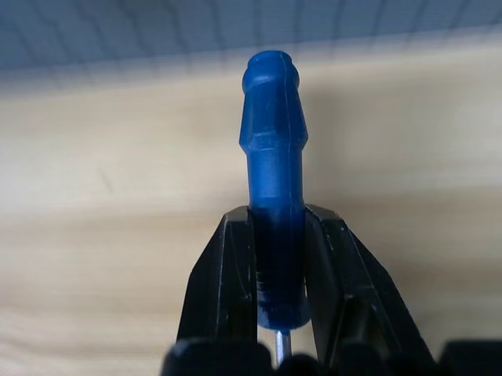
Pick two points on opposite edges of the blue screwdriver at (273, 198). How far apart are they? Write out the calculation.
Actual size ≈ 8.6 cm
Opposite edges: (272, 51), (275, 329)
Size in pixels = √((275 - 272)² + (329 - 51)²) = 278 px
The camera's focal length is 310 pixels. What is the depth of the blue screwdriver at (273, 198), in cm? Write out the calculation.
Distance from the camera = focal length × actual size / size in pixels = 310 × 8.6 / 278 = 9.6 cm
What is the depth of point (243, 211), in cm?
9.4
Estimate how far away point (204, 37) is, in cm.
20.8
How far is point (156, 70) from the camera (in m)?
0.23
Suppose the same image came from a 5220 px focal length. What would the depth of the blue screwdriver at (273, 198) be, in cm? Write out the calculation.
Distance from the camera = focal length × actual size / size in pixels = 5220 × 8.6 / 278 = 161.5 cm
